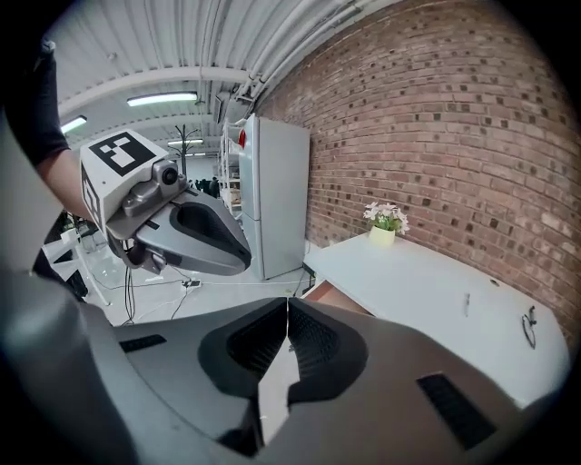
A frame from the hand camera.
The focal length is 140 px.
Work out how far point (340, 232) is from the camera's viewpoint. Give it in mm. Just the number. 1151
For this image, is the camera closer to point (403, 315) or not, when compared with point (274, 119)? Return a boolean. True
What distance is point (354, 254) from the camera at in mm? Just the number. 535
